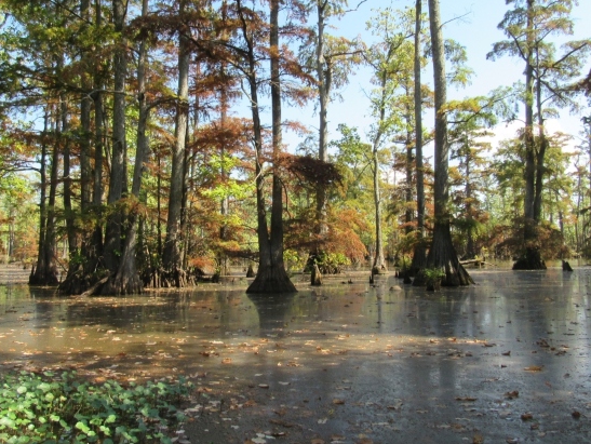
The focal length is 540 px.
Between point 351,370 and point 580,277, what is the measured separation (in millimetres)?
19216

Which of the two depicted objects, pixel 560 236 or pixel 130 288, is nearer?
pixel 130 288

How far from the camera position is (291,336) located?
8.08m

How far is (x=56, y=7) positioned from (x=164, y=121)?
7.58 meters

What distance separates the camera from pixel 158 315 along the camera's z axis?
10731 mm

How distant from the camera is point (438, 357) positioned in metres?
6.42

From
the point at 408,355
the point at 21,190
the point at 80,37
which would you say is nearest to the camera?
the point at 408,355

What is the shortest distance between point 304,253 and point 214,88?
9.81 meters

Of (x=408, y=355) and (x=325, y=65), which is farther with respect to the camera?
(x=325, y=65)

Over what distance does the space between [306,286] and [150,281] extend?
5.33 meters

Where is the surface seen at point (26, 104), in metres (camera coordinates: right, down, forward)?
(-7.89, -3.46, 15.52)

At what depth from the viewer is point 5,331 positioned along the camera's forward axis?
859cm

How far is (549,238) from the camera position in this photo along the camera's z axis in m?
27.5

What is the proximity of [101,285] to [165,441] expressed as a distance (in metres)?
13.8

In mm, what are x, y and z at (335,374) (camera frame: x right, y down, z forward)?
(412, 1572, 5602)

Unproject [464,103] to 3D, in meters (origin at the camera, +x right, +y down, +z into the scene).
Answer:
(5.38, -3.80, 17.00)

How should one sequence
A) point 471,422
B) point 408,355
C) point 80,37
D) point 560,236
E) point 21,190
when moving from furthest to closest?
point 560,236
point 21,190
point 80,37
point 408,355
point 471,422

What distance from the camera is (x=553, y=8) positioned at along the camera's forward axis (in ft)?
90.7

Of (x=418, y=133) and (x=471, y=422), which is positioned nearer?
(x=471, y=422)

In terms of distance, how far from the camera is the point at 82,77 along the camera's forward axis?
16.9 metres

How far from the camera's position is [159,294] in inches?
640

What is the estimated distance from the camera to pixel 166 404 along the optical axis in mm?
4170

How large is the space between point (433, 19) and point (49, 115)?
14.3 metres
